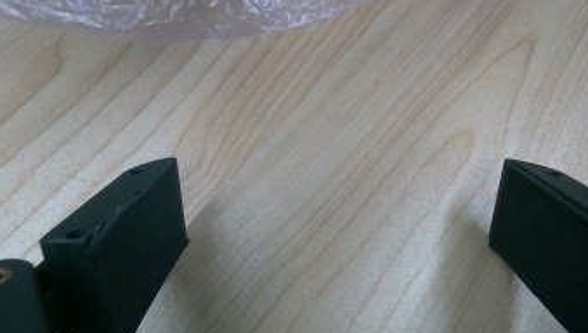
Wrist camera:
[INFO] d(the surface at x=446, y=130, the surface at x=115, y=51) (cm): 11
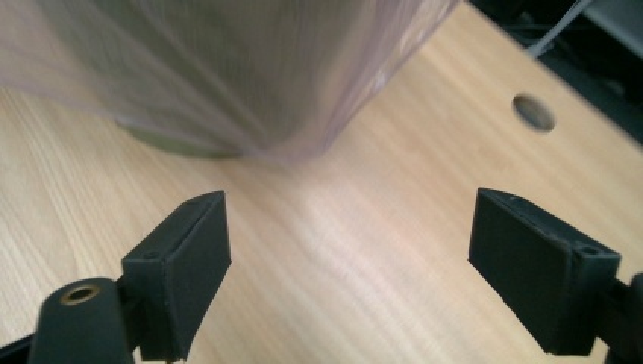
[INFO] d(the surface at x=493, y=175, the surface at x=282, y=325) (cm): 21
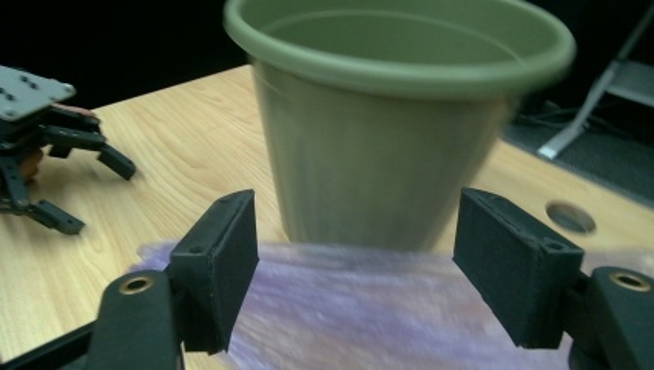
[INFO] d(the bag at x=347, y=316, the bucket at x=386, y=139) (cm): 16
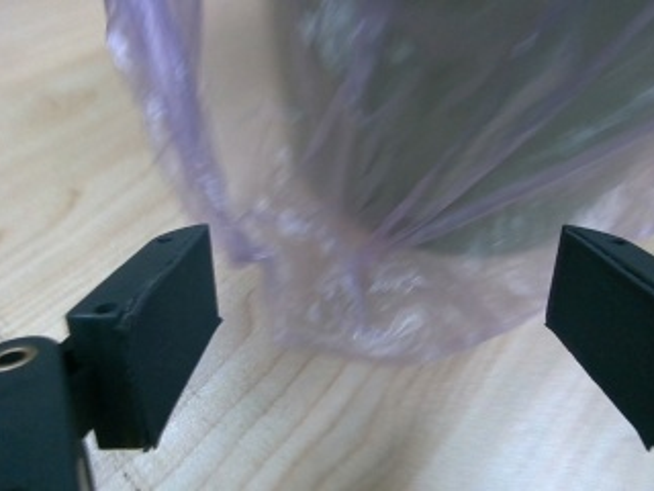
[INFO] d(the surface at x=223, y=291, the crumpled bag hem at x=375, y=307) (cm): 6
